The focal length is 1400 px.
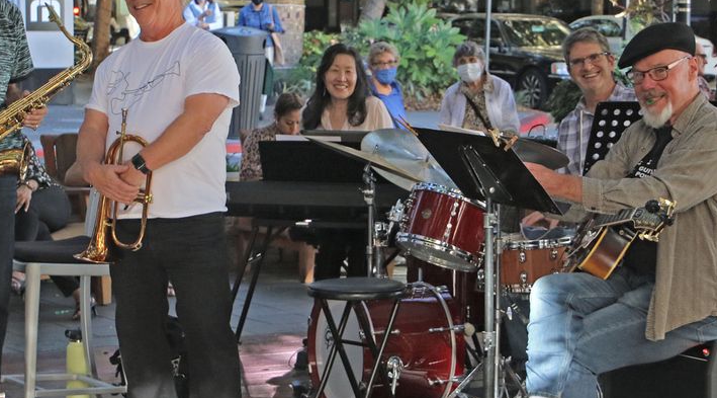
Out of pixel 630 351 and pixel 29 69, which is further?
pixel 29 69

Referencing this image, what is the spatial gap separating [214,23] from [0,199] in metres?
15.1

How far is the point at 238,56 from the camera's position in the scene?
14988 millimetres

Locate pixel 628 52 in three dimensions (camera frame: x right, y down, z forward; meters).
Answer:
(0.88, -0.48, 4.55)

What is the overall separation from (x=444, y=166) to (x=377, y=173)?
167cm

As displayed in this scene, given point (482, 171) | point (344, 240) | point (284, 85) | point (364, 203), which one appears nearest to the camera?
point (482, 171)

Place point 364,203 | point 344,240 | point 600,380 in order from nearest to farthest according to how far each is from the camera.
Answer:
1. point 600,380
2. point 364,203
3. point 344,240

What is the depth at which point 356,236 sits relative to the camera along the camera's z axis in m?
7.10

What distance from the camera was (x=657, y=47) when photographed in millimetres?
4458

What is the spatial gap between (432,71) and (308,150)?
14.6m

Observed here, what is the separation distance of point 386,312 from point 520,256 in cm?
75

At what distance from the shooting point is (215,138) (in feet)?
16.5

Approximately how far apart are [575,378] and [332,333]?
1.19m

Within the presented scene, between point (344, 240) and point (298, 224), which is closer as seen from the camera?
point (298, 224)

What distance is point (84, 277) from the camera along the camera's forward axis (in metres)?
6.21

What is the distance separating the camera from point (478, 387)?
6.54 m

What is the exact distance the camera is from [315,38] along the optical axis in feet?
73.8

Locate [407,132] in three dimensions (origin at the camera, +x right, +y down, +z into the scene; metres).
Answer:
(0.18, -0.25, 5.33)

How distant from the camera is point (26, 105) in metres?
5.31

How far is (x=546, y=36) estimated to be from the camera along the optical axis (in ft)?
74.1

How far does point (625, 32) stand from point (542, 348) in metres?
16.9

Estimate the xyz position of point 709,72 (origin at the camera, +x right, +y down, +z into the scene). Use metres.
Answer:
(4.58, -1.65, 18.28)

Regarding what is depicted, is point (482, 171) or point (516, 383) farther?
point (516, 383)
